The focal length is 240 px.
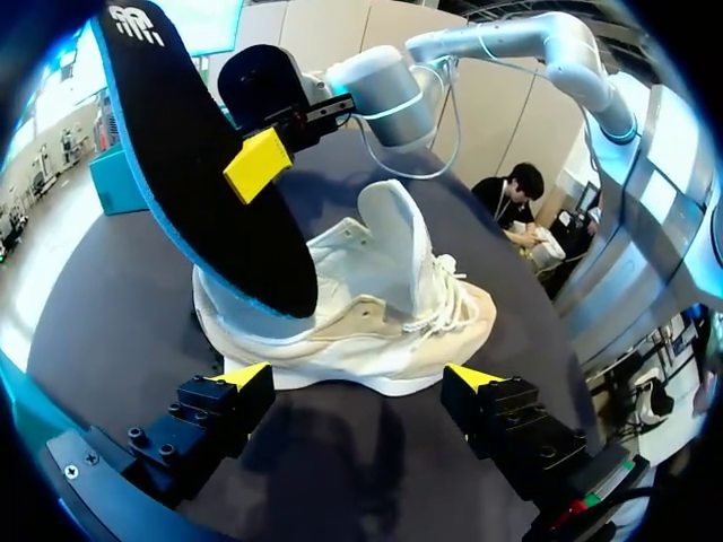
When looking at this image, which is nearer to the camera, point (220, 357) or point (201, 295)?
point (201, 295)

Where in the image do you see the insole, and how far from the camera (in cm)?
[192, 171], 7.3 cm

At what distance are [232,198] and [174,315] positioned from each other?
21.1 cm

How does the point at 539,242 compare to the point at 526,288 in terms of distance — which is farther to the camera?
the point at 539,242

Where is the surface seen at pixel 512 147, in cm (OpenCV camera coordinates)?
(154.3, -130.4, 178.3)

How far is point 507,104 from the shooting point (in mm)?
1456

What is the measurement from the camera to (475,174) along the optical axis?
2.085 m

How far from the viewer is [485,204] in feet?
4.409

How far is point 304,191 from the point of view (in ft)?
1.403

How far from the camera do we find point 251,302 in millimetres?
96

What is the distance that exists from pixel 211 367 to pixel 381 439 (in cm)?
17.2

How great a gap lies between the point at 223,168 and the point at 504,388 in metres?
0.147

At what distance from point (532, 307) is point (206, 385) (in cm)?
43.2

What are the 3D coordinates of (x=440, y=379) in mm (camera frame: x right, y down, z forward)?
(77, 99, 205)

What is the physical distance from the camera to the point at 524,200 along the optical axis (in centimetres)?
105.1

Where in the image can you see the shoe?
[373,304]

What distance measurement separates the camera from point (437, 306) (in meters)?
0.159

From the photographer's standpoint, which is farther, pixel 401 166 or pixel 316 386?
pixel 401 166

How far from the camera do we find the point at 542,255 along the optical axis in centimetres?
174.4
